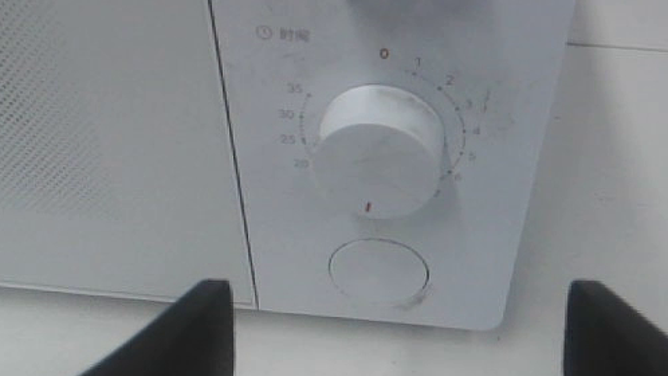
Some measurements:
> If the photo were rotated 90 degrees clockwise, which would be further right: the round button seen at (377,271) or the timer knob?
The timer knob.
> Rejecting the object shown lower in the frame, which of the round button seen at (377,271) or the timer knob would be chosen?
The timer knob.
